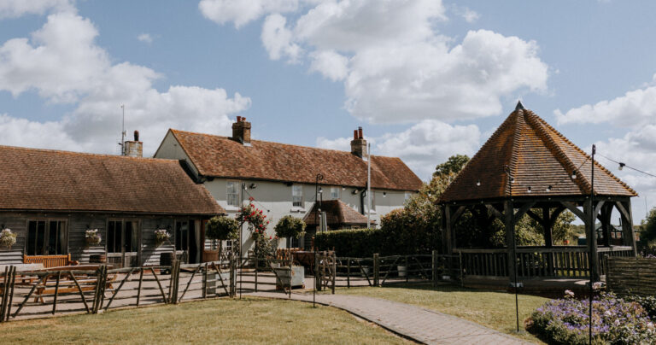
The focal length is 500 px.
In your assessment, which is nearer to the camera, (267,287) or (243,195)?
(267,287)

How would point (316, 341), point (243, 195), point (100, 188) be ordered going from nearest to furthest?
1. point (316, 341)
2. point (100, 188)
3. point (243, 195)

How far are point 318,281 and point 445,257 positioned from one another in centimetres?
569

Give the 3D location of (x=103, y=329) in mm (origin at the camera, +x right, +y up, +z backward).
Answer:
(-4764, -3330, -10602)

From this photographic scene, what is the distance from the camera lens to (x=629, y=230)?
18.7m

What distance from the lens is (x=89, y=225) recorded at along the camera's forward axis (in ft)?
76.3

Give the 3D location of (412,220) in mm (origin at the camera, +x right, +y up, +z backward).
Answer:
(3806, -2161, -22344)

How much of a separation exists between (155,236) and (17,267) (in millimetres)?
9385

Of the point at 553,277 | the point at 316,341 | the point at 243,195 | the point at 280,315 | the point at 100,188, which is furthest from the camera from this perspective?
the point at 243,195

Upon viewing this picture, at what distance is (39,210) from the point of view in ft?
69.9

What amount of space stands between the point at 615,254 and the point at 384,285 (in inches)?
325

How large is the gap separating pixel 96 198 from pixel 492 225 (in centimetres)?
1832

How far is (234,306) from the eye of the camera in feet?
44.7

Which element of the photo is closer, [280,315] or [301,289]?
[280,315]

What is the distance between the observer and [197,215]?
2644cm

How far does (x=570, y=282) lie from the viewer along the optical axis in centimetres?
1677

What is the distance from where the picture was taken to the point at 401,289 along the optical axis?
17266 mm

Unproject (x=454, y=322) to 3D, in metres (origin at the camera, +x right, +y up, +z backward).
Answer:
(2.84, -3.36, -11.19)

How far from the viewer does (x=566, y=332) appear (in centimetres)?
995

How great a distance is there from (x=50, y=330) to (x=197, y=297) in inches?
214

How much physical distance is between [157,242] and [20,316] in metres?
12.6

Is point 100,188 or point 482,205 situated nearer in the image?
point 482,205

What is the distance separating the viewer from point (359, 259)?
18875mm
